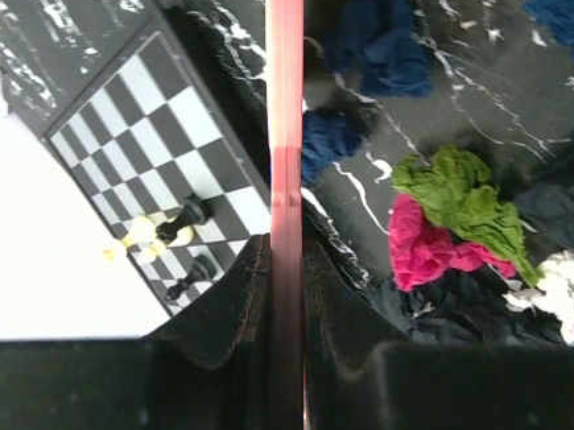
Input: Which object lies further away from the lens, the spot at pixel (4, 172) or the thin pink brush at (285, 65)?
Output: the spot at pixel (4, 172)
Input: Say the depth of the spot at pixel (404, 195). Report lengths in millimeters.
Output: 258 mm
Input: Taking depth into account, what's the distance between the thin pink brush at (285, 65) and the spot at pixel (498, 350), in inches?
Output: 4.2 in
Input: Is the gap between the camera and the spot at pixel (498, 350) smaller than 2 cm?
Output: no
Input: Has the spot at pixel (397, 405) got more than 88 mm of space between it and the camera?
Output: no
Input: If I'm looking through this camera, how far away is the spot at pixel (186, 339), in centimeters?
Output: 7.7 cm
